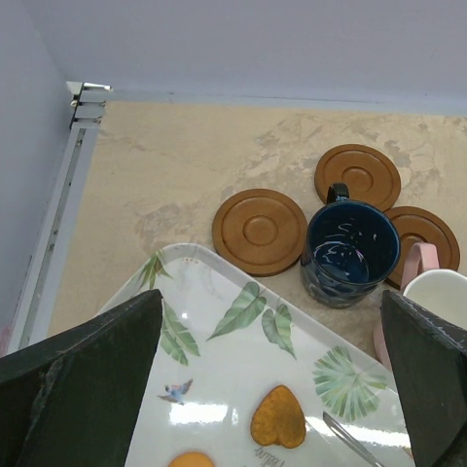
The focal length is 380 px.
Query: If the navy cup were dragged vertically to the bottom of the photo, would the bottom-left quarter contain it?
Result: no
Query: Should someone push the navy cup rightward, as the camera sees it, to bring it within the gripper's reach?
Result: no
